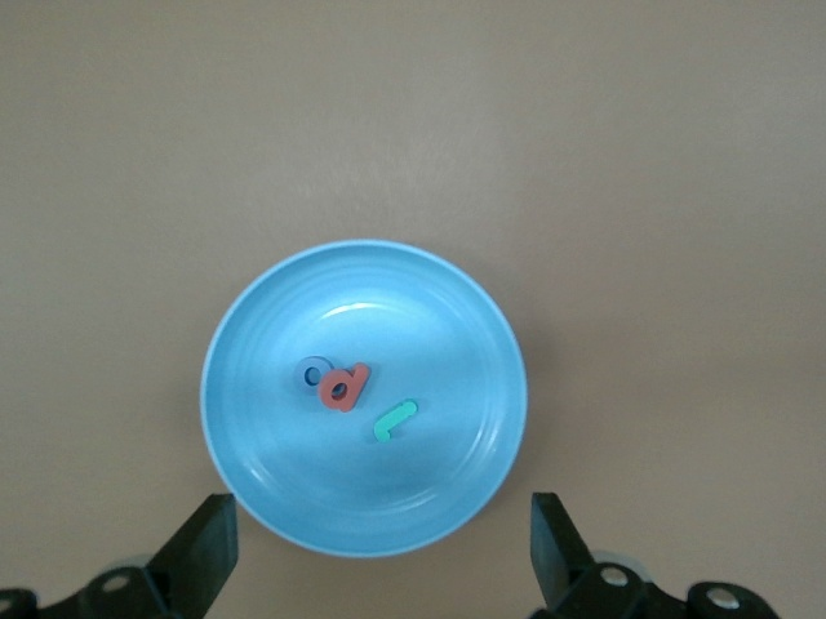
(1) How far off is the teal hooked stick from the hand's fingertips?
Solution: approx. 15.9 centimeters
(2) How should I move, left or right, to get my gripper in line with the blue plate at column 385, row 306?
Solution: left
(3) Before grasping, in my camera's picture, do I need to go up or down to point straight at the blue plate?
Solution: up
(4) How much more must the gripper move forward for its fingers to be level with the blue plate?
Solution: approx. 16.5 centimeters
